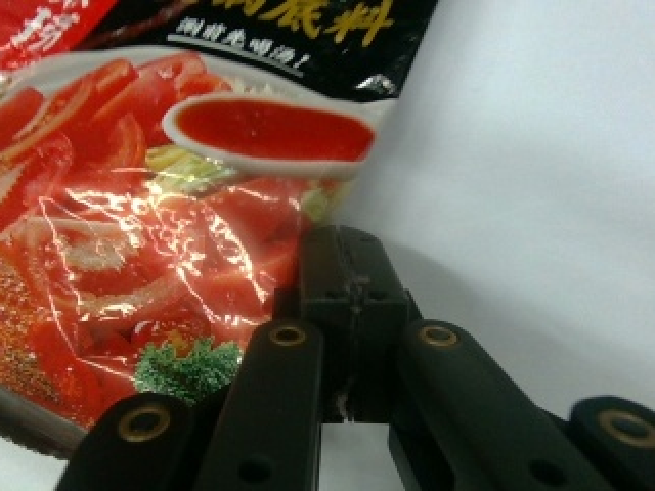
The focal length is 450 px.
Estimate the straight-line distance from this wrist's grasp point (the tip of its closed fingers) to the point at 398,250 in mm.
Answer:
26

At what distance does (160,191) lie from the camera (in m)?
0.095

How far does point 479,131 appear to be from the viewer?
138 mm

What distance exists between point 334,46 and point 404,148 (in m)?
0.037

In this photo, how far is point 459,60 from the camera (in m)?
0.147

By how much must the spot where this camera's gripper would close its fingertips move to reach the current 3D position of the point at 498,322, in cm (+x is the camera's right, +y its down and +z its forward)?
(4.5, 1.2, 0.6)

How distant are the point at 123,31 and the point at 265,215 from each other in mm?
80

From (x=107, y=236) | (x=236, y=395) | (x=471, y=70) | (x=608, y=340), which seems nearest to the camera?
(x=236, y=395)

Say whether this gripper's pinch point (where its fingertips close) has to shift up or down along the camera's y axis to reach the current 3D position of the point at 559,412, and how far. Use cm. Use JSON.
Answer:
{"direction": "down", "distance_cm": 3.2}

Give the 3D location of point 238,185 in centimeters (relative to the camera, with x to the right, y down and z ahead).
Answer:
(-2.0, -1.4, 9.9)

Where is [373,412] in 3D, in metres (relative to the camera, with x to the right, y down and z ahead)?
(0.008, 0.030, 0.081)

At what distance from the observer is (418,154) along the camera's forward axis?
13.7 cm

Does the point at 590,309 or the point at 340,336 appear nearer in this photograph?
the point at 340,336

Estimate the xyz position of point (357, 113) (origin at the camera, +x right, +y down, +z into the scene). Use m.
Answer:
(0.007, -0.033, 0.113)

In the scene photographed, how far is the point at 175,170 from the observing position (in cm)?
9.7

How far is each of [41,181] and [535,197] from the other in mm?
127

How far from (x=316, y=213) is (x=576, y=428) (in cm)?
5.6

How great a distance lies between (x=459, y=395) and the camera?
61 mm

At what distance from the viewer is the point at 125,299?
0.295 feet

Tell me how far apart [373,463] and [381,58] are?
102 mm

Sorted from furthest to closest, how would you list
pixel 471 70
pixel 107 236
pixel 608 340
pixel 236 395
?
1. pixel 471 70
2. pixel 608 340
3. pixel 107 236
4. pixel 236 395

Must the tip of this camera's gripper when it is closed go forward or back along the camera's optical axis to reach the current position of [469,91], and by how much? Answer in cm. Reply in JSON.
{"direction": "forward", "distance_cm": 3.0}

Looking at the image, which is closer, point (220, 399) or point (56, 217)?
point (220, 399)

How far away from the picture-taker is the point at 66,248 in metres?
0.090

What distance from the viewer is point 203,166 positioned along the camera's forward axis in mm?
99
